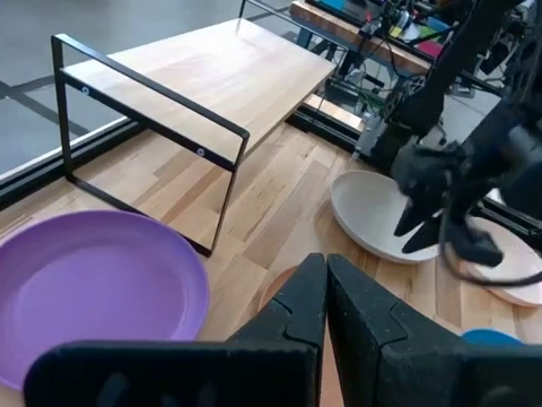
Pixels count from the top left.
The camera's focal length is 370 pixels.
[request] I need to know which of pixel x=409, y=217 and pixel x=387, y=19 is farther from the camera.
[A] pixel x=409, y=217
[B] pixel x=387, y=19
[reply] [B] pixel x=387, y=19
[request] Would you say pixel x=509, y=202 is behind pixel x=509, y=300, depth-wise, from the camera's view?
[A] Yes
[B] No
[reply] [B] No
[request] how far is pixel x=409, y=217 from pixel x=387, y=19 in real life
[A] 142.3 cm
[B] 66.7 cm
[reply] [A] 142.3 cm
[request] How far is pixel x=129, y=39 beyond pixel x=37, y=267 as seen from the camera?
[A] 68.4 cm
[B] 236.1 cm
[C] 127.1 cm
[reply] [B] 236.1 cm
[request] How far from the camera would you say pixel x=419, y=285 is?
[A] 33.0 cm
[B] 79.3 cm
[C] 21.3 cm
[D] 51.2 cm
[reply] [D] 51.2 cm
